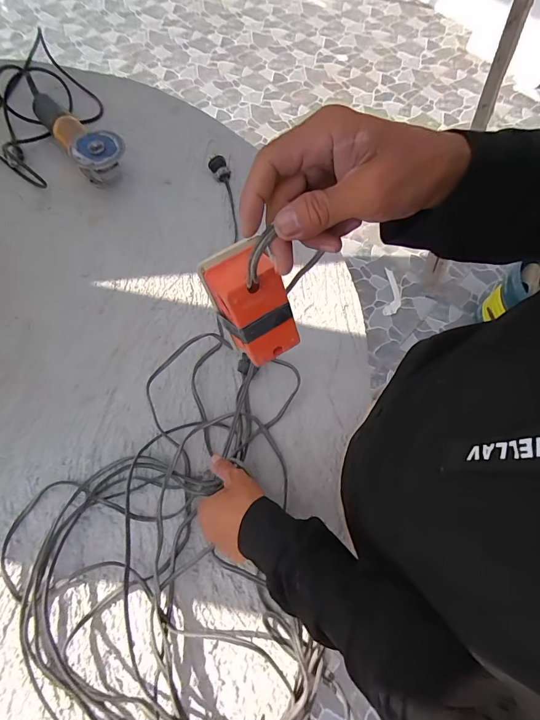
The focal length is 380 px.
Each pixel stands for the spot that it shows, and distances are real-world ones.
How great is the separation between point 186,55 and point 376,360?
1988mm

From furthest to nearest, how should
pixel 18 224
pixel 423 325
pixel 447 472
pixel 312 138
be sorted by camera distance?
pixel 423 325 > pixel 18 224 > pixel 447 472 > pixel 312 138

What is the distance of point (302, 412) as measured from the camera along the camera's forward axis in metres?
0.61

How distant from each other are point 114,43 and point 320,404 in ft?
8.40

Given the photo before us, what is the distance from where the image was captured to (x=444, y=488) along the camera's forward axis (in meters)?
0.26

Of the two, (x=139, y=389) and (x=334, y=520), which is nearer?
(x=334, y=520)

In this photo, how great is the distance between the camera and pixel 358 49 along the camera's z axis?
2114 millimetres

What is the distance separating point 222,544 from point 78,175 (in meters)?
0.74

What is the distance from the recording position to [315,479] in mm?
567

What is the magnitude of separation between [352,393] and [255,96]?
1964 mm

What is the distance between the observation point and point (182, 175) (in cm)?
78.8

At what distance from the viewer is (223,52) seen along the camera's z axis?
2.11 meters

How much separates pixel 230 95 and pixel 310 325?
187.7 cm

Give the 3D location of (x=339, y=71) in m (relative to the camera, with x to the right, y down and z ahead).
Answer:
(0.378, -1.562, 2.060)

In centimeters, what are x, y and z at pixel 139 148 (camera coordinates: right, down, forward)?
(-27.6, -44.7, 80.2)

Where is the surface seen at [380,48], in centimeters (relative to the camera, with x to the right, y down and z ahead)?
(61.8, -174.5, 212.9)

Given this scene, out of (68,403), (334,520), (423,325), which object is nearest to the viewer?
(334,520)

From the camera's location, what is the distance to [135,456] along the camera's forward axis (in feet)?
1.85

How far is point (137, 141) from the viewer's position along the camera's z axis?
0.81m

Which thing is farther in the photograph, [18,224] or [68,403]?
[18,224]

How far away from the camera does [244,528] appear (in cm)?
40.7

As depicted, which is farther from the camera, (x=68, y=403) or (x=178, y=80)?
(x=178, y=80)

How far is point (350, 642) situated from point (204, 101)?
2.33 meters
